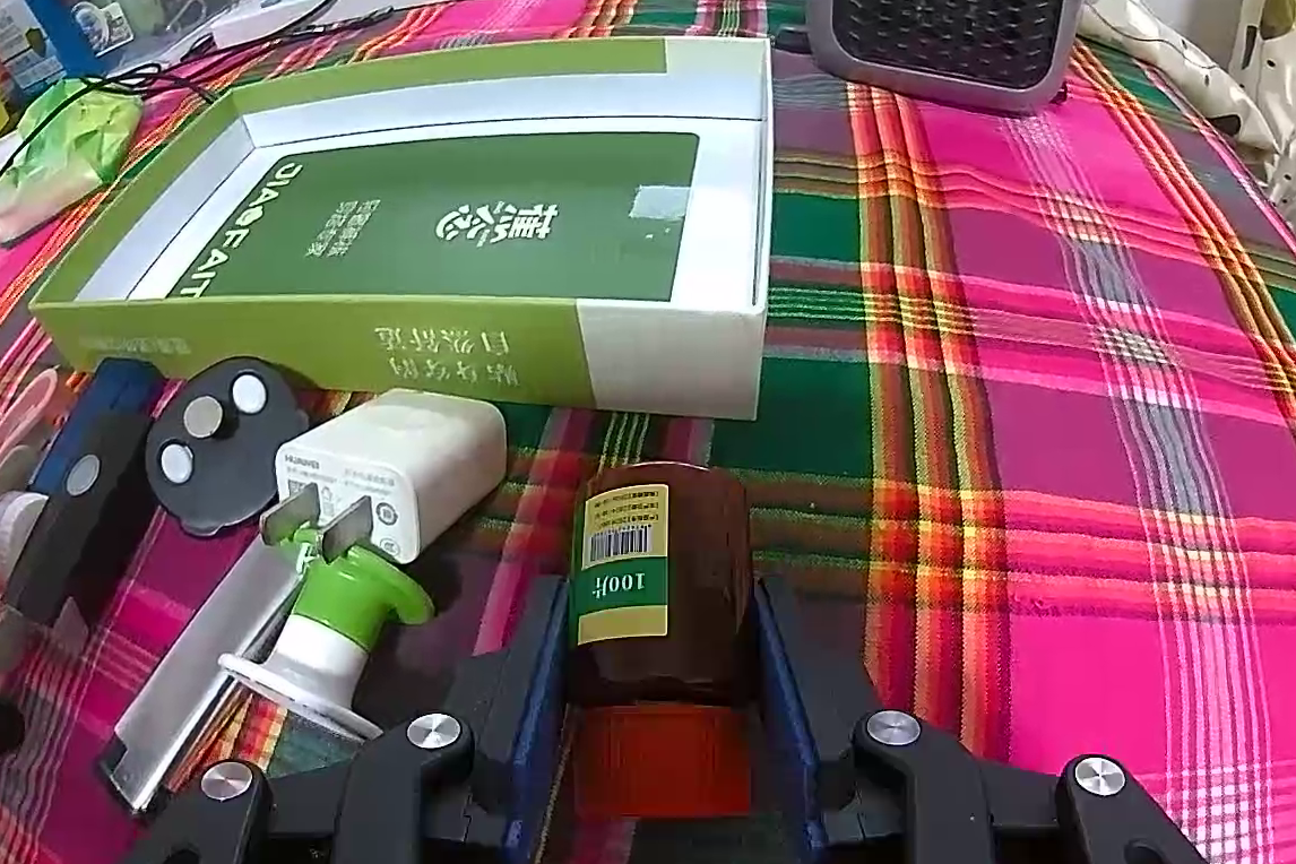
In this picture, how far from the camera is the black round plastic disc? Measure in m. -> about 0.145 m
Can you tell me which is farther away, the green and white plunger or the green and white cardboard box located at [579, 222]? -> the green and white cardboard box
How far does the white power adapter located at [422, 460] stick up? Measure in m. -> about 0.037 m
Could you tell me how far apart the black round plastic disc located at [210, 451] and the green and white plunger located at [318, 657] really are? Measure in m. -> about 0.072 m
